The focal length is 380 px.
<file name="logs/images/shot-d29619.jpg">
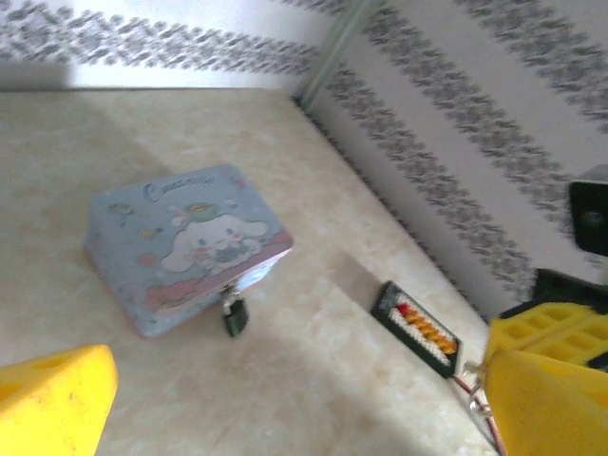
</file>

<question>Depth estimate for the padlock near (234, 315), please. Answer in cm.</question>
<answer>Approximately 38.3 cm.</answer>
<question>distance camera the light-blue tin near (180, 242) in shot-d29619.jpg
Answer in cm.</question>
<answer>Approximately 34.5 cm.</answer>
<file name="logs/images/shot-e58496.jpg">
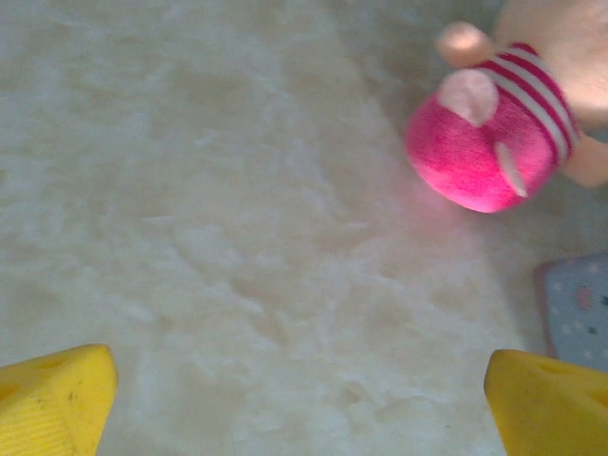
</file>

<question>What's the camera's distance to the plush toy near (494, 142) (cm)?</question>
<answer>Approximately 19.9 cm.</answer>
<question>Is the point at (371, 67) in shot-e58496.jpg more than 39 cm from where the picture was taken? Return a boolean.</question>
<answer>False</answer>
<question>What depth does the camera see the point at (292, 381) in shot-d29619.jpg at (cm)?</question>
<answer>Approximately 40.1 cm.</answer>
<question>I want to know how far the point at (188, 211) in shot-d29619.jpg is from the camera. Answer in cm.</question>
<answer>Approximately 37.1 cm.</answer>
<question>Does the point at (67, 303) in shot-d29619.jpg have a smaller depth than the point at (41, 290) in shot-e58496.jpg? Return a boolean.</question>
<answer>False</answer>
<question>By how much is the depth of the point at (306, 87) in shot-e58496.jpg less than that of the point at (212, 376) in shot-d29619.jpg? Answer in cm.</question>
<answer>9.1 cm.</answer>
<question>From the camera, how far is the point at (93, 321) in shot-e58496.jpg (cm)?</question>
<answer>Approximately 22.5 cm.</answer>
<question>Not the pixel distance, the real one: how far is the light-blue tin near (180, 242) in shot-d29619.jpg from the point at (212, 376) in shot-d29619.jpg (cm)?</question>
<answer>Approximately 13.4 cm.</answer>
